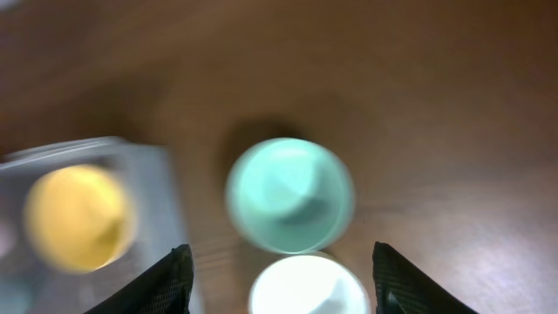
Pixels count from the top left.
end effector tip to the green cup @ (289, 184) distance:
24.2 cm
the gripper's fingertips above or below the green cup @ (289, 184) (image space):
below
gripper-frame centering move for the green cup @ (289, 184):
1.4 cm to the right / 9.9 cm down
